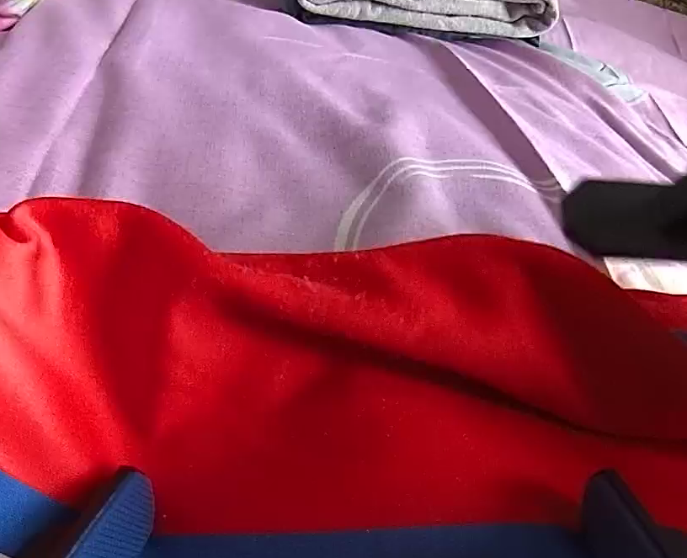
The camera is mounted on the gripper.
What's the distance from my viewpoint to the surface at (520, 378)? Round it.
Around 12cm.
The surface at (162, 16) or the purple bedsheet at (247, 114), farther from camera?
The surface at (162, 16) is deeper.
What distance separates the surface at (360, 501) from the purple bedsheet at (247, 114)? Round it.
~19cm
